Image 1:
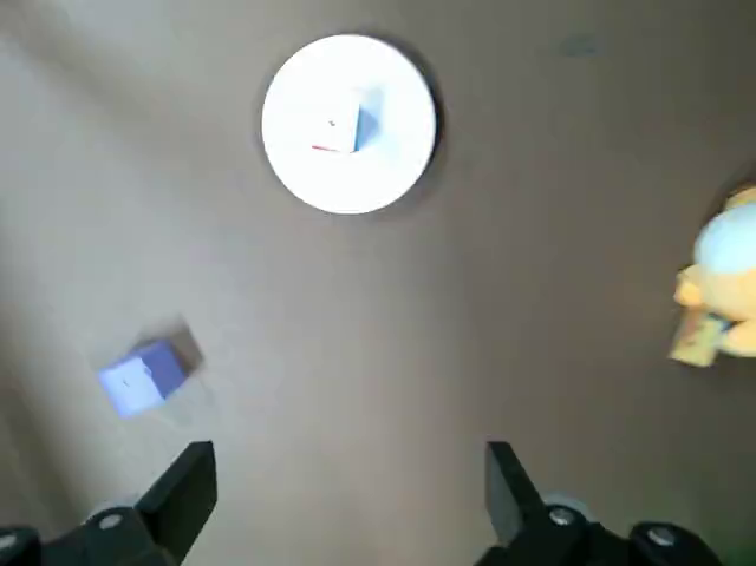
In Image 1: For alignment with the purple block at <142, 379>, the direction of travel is left.
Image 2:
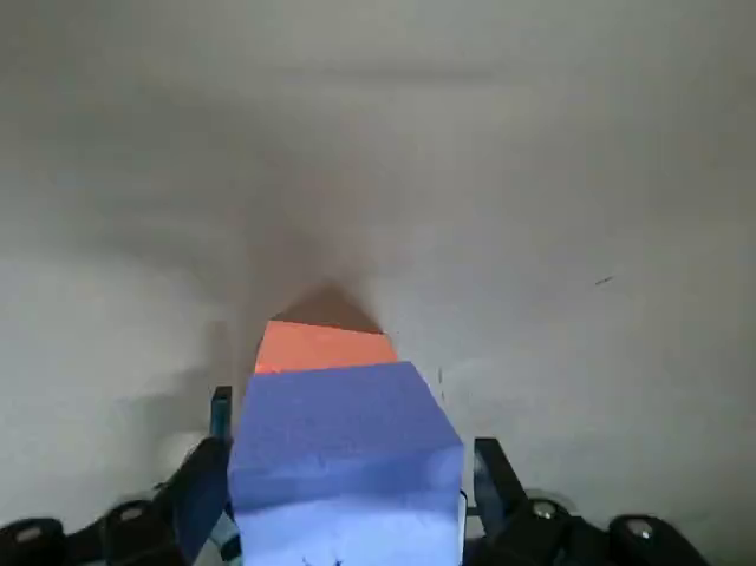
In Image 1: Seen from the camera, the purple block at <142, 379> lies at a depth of 0.517 m.
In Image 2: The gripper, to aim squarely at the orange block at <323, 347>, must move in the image up.
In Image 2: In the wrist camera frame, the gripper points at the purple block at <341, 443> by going up.
